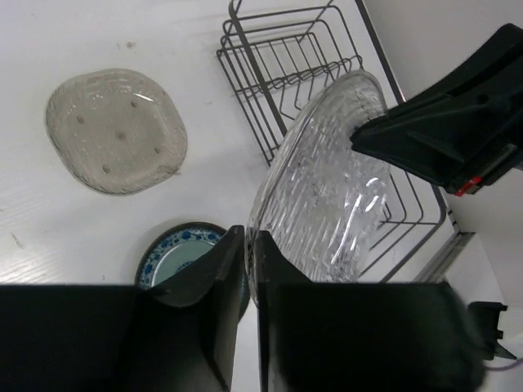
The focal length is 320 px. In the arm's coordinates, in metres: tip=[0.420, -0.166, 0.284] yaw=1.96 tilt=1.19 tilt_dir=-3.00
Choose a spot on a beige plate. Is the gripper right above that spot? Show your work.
Beige plate: pixel (115, 130)
Spot straight below the gripper: (141, 257)
Gap right in the image ≈ -0.043 m
Gap up in the image ≈ 0.147 m
Image right, in the arm's axes = (cos(yaw), sin(yaw)) = (cos(1.96), sin(1.96)) = (-0.379, 0.925)
Image up, in the arm's axes = (-sin(yaw), cos(yaw)) = (-0.925, -0.379)
Move = gap right * image right + gap up * image up = -0.043 * (-0.379, 0.925) + 0.147 * (-0.925, -0.379) = (-0.120, -0.095) m
Goal = tip + move = (0.420, -0.166) + (-0.120, -0.095) = (0.300, -0.261) m
Distance to move = sqrt((-0.120)^2 + (-0.095)^2) = 0.153 m
Lined up (within 0.02 m)? 0.153 >= 0.02, so no
